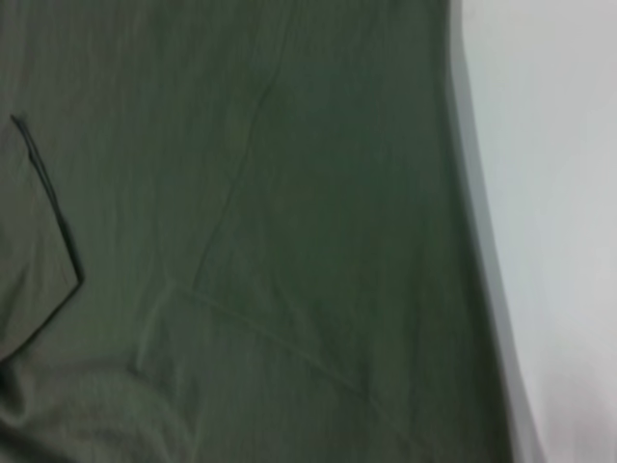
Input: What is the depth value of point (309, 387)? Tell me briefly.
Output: Point (309, 387) lies at roughly 10.5 in from the camera.
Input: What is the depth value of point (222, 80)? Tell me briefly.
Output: Point (222, 80) lies at roughly 13.1 in from the camera.
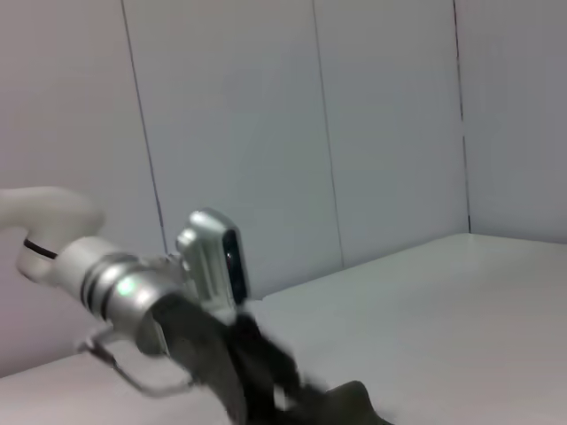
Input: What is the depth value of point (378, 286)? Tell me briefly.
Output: Point (378, 286) lies at roughly 40.6 in from the camera.
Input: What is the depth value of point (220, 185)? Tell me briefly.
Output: Point (220, 185) lies at roughly 40.4 in from the camera.
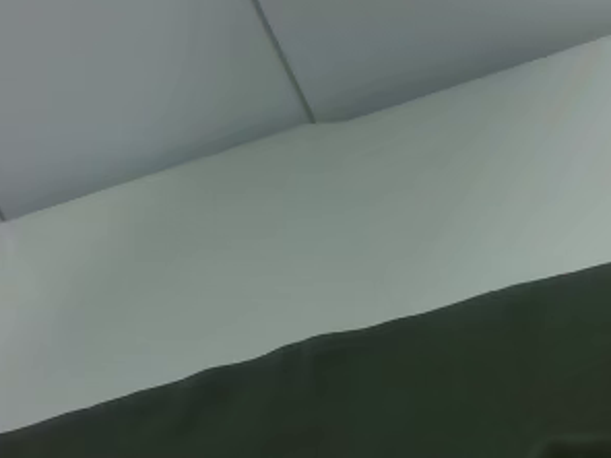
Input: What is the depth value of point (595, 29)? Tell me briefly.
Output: Point (595, 29) lies at roughly 35.6 in from the camera.
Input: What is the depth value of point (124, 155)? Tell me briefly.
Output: Point (124, 155) lies at roughly 44.2 in from the camera.
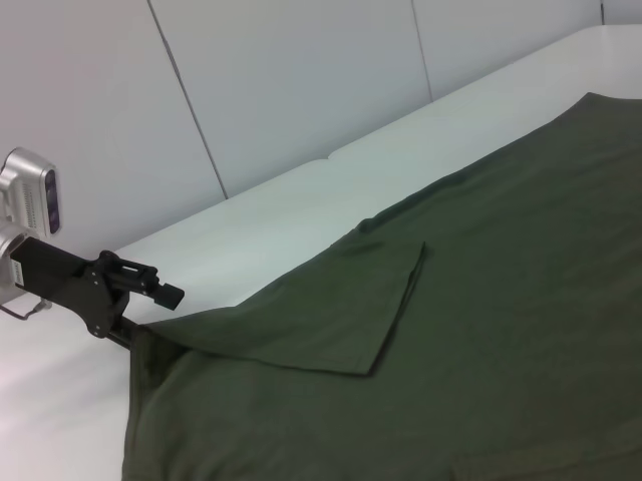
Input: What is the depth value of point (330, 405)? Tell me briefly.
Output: Point (330, 405) lies at roughly 16.9 in from the camera.
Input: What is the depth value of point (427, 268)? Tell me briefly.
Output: Point (427, 268) lies at roughly 21.7 in from the camera.
